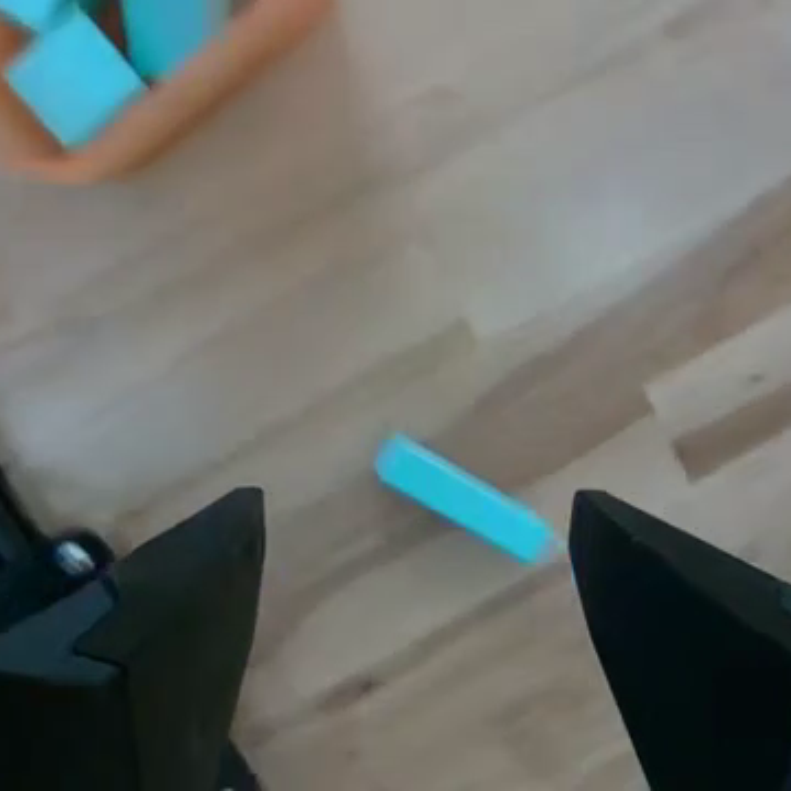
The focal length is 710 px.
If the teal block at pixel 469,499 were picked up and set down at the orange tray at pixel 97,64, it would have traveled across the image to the left.
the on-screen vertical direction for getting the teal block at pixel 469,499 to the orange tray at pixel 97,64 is up
